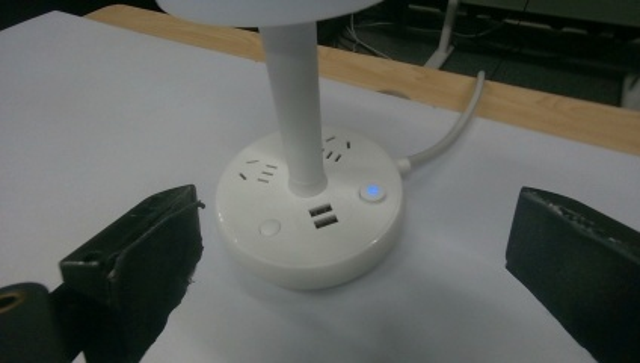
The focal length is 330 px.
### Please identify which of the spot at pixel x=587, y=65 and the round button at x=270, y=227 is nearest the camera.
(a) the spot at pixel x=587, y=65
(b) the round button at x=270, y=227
b

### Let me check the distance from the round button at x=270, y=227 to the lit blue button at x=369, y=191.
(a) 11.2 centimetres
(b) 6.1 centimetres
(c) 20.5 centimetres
b

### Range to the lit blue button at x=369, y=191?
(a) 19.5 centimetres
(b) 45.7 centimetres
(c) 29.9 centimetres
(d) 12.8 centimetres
a

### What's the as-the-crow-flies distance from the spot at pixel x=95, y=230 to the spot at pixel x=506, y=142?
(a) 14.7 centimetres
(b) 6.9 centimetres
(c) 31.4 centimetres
c

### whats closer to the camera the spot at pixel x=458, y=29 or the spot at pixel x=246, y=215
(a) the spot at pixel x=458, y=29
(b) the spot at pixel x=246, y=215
b

